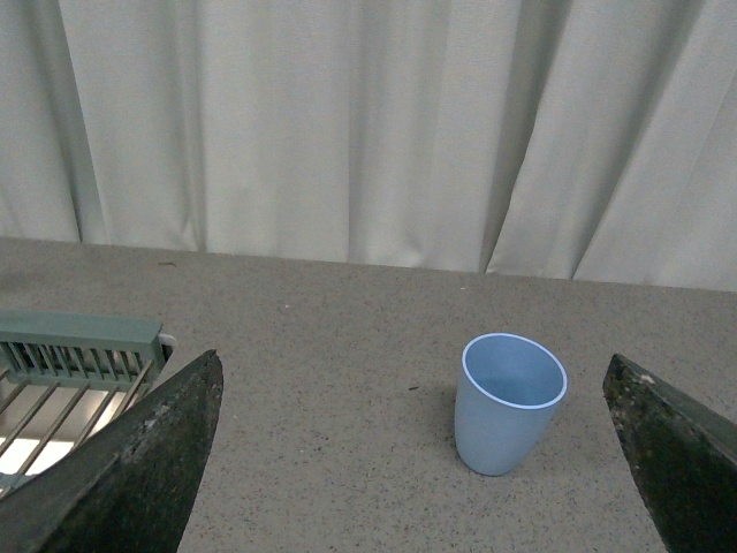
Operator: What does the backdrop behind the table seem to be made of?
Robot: It seems to be made of pale fabric, hanging in folds like a curtain.
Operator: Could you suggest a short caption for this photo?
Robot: Blue cup and rack on a grey surface
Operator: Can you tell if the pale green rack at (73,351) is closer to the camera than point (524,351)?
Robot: no
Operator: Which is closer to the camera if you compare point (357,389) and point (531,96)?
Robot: point (357,389)
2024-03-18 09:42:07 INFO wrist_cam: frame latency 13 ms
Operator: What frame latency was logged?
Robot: The logged frame latency was 13 ms.
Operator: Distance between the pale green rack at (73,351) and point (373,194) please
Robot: 15.6 in
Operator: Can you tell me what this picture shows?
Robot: A plain light blue cup stands on a speckled grey-brown surface in front of a pale curtain, with part of a grey-green rack at the left and dark gripper fingers at both lower edges.
